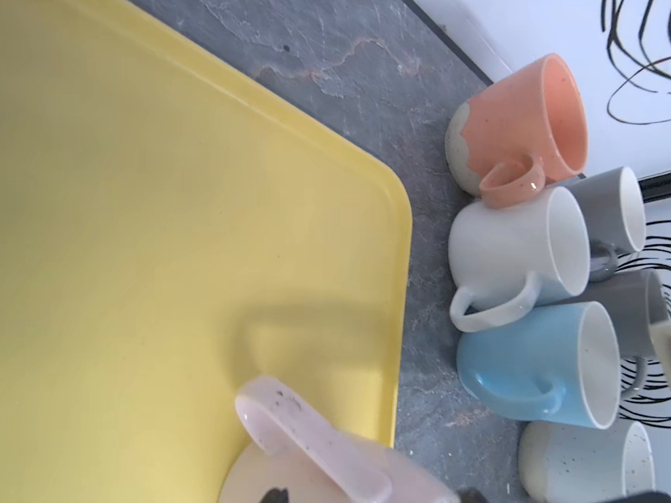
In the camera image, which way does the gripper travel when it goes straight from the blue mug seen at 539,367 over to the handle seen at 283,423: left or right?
Left
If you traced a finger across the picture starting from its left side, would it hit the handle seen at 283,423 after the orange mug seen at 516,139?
No
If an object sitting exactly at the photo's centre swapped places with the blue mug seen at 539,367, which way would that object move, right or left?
Right
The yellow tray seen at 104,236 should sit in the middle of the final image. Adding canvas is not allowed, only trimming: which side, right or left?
Right
